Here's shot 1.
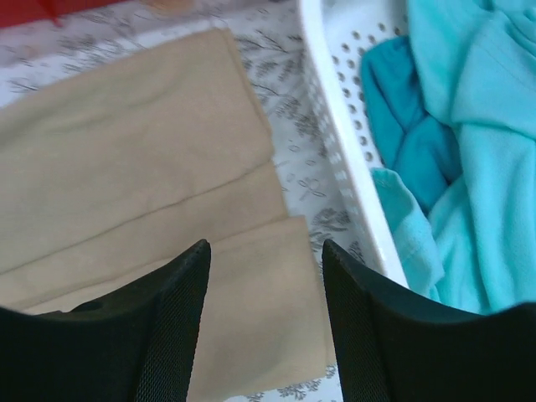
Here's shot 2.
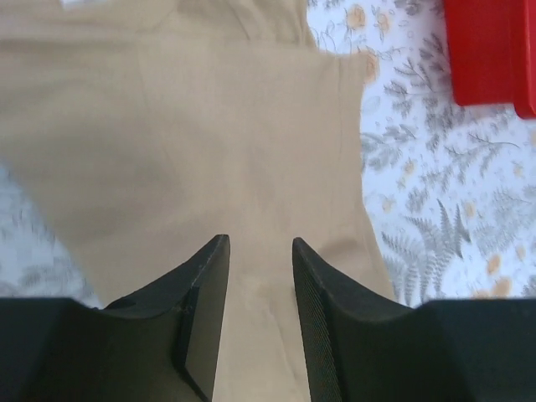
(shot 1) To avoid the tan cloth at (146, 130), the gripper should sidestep right.
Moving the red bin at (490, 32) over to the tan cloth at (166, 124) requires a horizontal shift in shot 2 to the left.
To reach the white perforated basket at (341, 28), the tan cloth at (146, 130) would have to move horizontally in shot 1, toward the right.
